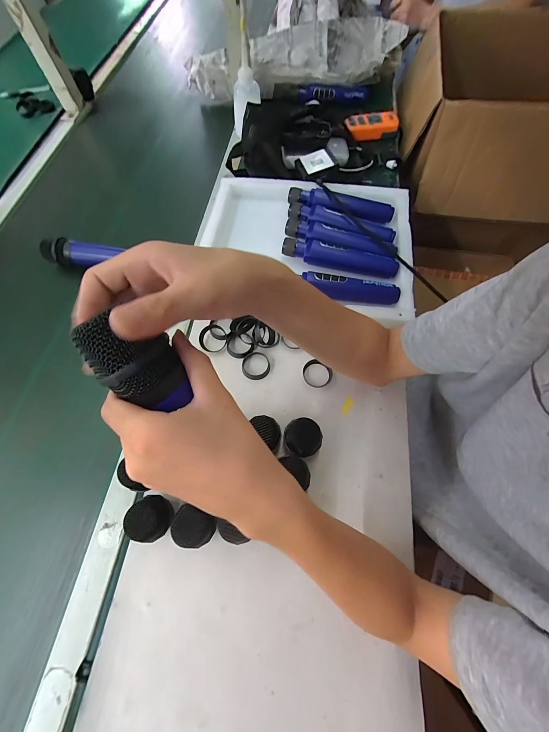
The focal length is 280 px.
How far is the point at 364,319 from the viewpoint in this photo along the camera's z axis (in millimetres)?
320

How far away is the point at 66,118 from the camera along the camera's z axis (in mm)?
742

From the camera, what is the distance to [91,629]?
313mm

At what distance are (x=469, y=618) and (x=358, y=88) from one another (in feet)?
3.355

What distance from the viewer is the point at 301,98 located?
29.00 inches

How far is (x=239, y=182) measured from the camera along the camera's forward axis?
0.542 meters

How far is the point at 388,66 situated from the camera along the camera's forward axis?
709mm

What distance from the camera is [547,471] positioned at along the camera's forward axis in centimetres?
24.5

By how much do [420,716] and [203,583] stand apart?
0.851ft

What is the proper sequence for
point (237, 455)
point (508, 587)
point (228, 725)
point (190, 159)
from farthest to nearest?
point (190, 159) > point (228, 725) > point (508, 587) > point (237, 455)

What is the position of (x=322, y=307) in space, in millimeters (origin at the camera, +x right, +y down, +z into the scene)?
(47, -58, 275)

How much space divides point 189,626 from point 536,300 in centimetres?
46.3

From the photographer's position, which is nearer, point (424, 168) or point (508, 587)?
point (508, 587)

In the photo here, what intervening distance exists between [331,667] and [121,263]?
43.9 cm

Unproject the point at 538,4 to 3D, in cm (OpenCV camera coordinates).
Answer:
(66.0, -90.5, 70.6)

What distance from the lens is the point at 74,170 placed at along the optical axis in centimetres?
74.8

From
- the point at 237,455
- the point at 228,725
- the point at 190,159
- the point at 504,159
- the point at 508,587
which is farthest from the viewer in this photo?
the point at 190,159

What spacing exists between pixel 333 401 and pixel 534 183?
65.4cm

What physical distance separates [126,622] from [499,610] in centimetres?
36.6

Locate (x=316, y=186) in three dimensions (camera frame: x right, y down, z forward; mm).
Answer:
(79, -334, 523)

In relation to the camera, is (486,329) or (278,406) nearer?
(486,329)

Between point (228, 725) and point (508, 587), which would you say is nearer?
point (508, 587)

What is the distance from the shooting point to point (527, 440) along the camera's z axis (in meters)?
0.267
